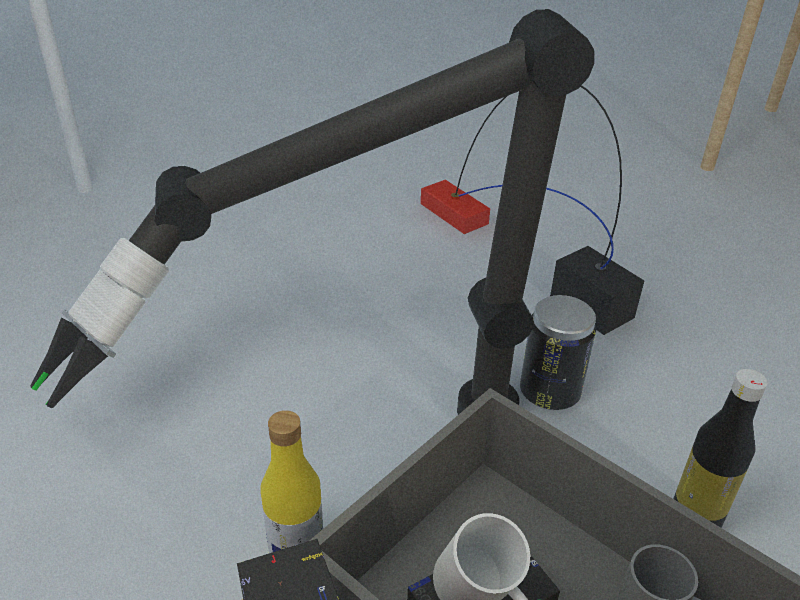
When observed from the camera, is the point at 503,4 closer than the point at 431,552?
No

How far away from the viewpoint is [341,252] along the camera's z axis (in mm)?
1363

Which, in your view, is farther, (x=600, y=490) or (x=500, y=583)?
(x=600, y=490)

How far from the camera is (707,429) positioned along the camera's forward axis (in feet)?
2.774

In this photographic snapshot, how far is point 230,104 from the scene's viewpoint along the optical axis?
1.826 meters

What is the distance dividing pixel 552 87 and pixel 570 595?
533 millimetres

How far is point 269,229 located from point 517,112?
28.07 inches

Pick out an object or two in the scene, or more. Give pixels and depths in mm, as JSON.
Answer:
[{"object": "jar", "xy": [558, 352], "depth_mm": 1007}]

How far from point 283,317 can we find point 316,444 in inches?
10.50

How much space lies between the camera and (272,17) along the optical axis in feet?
7.548

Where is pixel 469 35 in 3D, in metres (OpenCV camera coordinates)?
(0.195, -0.742, 2.218)

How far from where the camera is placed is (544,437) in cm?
89.3

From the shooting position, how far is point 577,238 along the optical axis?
4.638 ft

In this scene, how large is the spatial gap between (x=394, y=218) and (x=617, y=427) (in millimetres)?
593

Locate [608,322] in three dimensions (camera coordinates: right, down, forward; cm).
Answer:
(31.3, 3.4, 118.8)

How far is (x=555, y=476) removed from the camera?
2.987ft

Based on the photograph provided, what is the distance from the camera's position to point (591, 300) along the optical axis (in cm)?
119.6

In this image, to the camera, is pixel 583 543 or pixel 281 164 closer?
pixel 281 164
